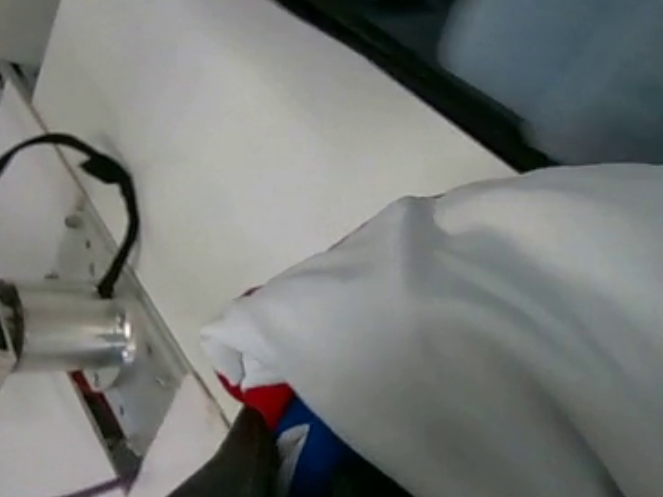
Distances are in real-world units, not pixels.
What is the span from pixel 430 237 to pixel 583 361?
3.0cm

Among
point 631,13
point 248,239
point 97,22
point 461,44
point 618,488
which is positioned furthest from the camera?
point 97,22

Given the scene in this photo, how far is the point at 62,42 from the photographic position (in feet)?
2.044

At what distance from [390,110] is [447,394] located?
271mm

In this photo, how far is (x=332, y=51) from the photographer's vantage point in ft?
1.256

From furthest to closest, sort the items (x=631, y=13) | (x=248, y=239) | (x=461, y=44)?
(x=248, y=239) → (x=461, y=44) → (x=631, y=13)

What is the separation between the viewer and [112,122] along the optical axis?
554 mm

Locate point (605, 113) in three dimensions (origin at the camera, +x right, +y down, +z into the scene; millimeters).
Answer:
(51, -25, 137)

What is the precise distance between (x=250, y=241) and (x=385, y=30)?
225mm

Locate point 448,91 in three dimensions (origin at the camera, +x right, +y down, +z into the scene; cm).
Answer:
(3.0, -4.0, 18.8)

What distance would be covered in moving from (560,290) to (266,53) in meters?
0.348

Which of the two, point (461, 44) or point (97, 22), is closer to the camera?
point (461, 44)

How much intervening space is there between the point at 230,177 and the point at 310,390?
35.1 cm

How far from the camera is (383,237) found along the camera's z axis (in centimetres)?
11.4

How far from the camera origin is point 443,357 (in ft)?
0.322

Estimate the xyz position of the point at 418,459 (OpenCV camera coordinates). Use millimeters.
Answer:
(11, 28, 93)

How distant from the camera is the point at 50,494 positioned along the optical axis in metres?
0.616

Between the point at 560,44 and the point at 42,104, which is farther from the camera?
the point at 42,104

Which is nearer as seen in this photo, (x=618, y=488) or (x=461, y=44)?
(x=618, y=488)

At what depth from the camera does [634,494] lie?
94 millimetres

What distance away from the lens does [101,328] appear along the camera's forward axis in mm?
501

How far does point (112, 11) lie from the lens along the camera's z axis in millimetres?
560

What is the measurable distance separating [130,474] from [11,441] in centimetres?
24.3
